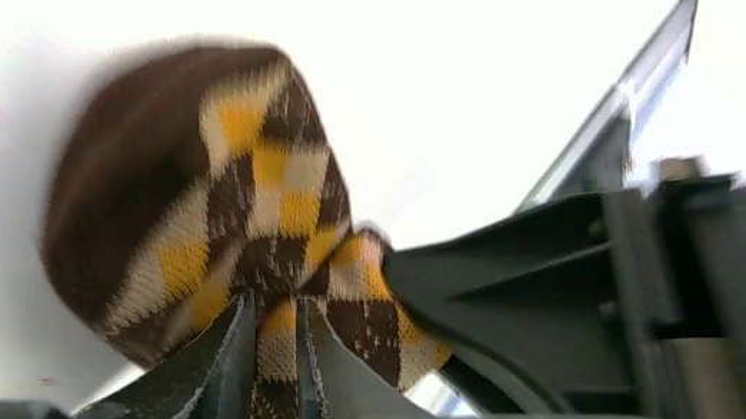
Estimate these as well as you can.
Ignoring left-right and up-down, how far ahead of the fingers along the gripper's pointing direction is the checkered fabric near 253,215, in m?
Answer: 0.02 m or so.
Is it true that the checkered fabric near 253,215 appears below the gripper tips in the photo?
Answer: No.
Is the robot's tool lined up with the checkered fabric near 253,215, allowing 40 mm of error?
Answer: yes
